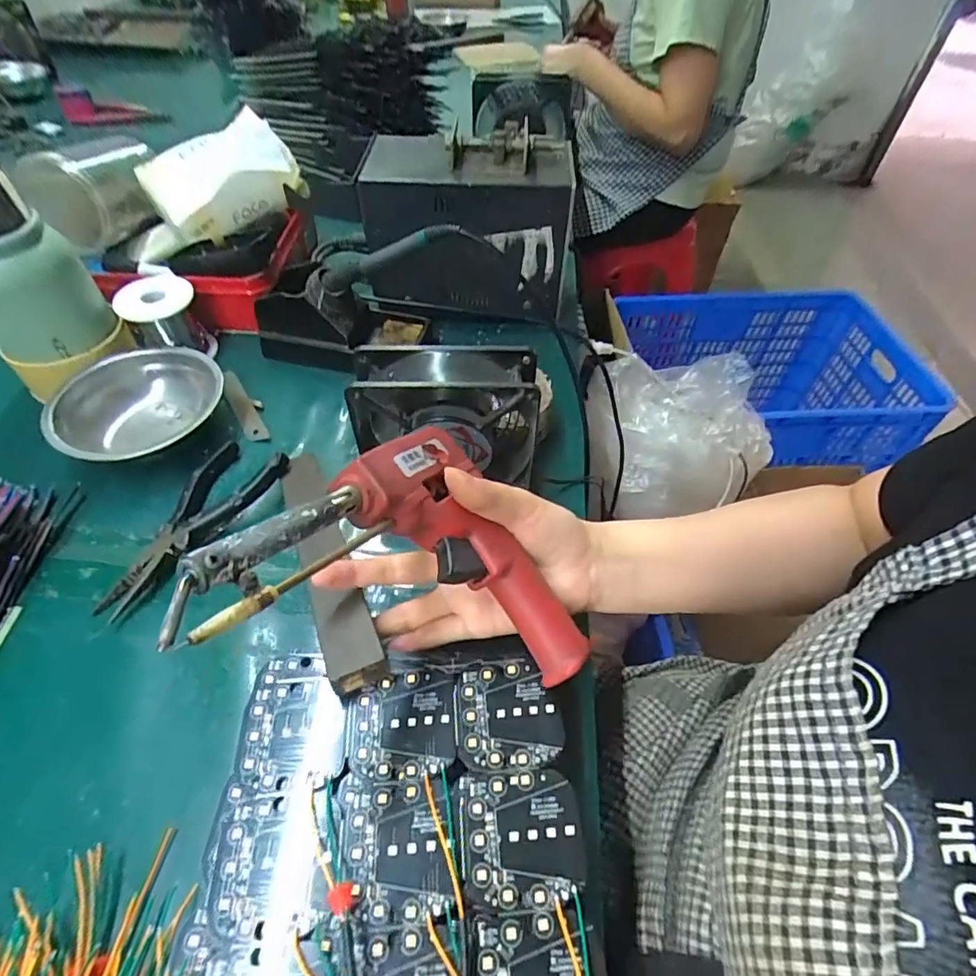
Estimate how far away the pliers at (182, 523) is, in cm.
37.9
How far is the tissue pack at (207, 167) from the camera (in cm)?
53.7
